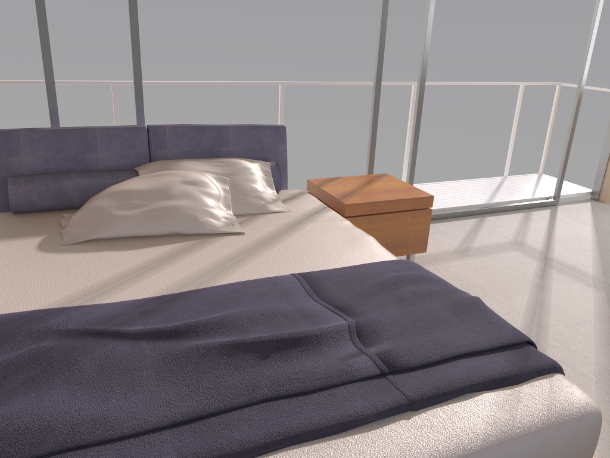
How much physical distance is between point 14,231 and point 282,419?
1.78 m

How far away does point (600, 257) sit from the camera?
156 inches

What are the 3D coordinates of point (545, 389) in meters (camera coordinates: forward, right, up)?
(1.53, 0.70, -0.46)

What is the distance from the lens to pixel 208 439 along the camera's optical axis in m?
1.26

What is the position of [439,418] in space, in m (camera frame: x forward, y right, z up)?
(1.39, 0.35, -0.50)

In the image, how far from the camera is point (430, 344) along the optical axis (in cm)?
166

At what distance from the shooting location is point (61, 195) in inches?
106

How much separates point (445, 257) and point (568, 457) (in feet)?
8.02

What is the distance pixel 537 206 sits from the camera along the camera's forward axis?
16.6 ft

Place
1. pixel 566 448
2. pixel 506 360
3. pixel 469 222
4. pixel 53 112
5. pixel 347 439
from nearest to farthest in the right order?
pixel 347 439 → pixel 566 448 → pixel 506 360 → pixel 53 112 → pixel 469 222

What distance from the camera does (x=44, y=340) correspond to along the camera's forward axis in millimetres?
1594

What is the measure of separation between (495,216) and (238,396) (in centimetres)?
390

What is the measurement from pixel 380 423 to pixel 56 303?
1.20 metres

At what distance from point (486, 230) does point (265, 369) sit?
132 inches

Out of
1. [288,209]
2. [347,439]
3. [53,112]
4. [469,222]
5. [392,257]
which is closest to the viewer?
[347,439]

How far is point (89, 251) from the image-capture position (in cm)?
229

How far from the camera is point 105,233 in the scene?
237cm

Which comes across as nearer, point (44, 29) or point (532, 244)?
point (44, 29)

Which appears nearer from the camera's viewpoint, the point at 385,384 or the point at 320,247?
the point at 385,384

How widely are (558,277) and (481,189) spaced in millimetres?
1855

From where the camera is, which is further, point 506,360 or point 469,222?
point 469,222

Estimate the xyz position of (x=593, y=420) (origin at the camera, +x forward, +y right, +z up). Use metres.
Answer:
(1.46, 0.80, -0.53)

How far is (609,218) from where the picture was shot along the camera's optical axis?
4.85 m
